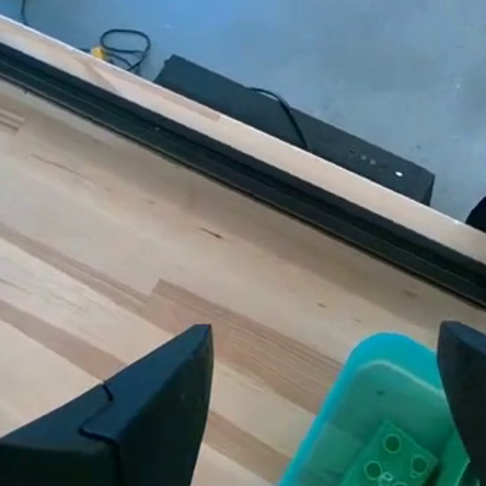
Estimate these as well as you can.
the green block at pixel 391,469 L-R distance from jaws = 1.7 inches to the right
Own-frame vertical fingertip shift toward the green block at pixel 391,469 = Down
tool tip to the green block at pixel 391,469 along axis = 3.6 inches
